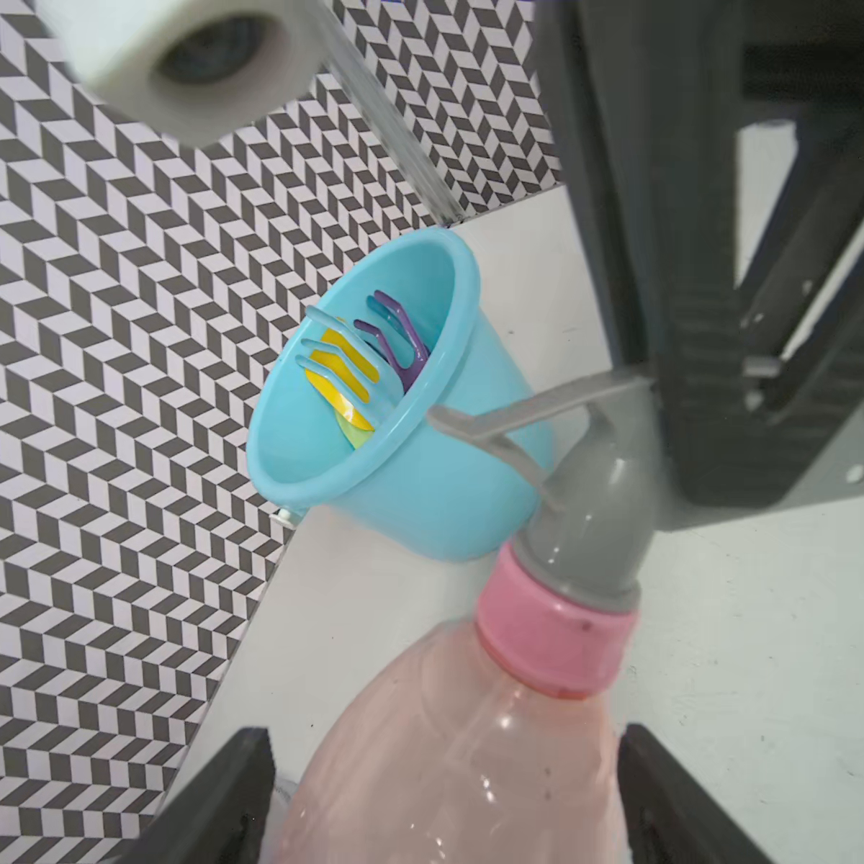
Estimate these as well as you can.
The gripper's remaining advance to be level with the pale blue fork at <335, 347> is 36 cm.
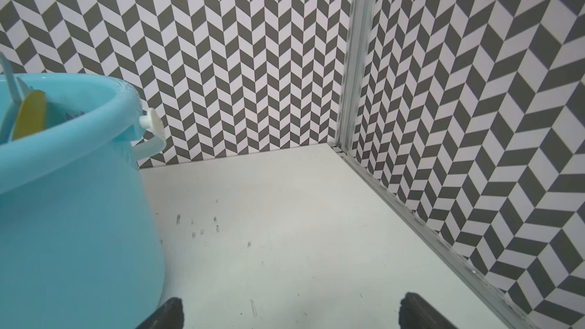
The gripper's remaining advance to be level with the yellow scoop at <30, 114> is 11 cm.
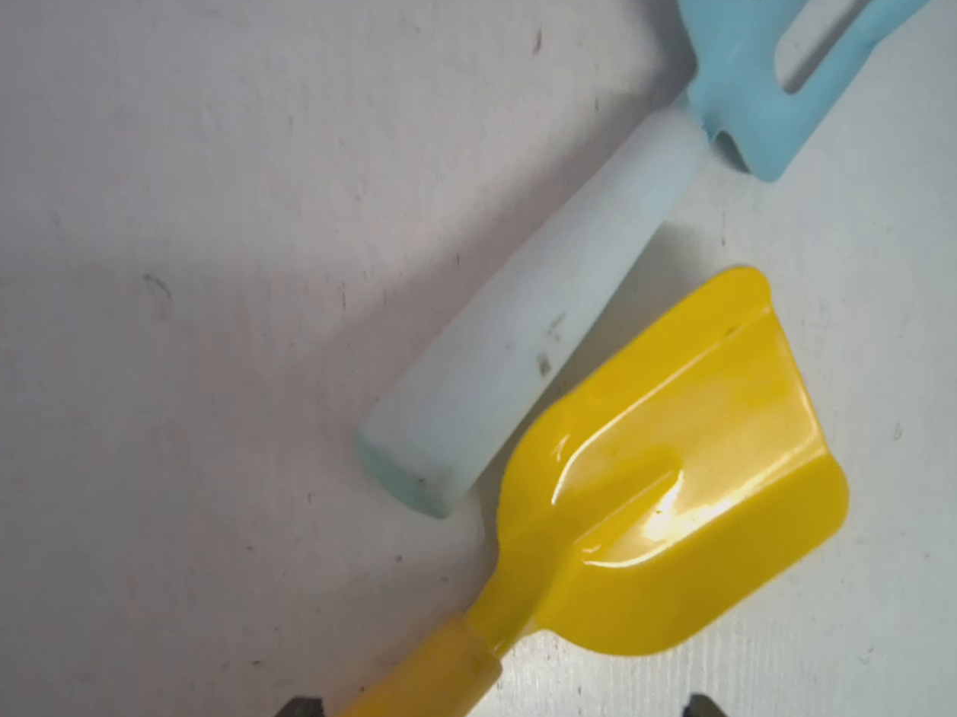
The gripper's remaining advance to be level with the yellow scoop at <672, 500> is 4 cm.
